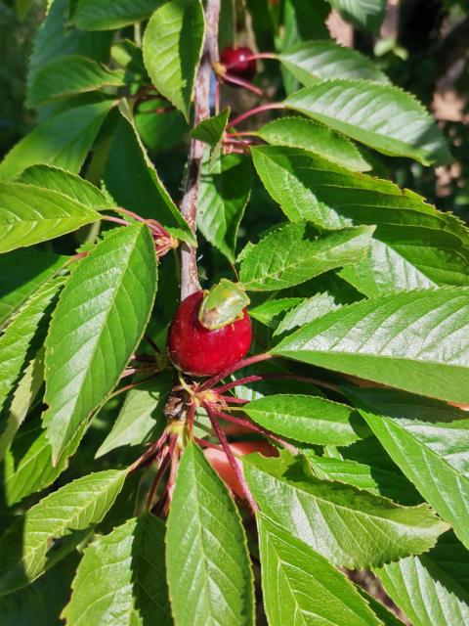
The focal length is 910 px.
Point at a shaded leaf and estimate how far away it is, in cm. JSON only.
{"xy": [98, 329], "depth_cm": 23.6}
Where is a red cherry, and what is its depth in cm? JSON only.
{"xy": [205, 340], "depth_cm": 24.7}
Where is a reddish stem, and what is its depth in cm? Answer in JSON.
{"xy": [231, 457], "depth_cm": 24.9}
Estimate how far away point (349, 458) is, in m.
0.272
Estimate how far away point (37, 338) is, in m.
0.259
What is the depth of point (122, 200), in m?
0.288
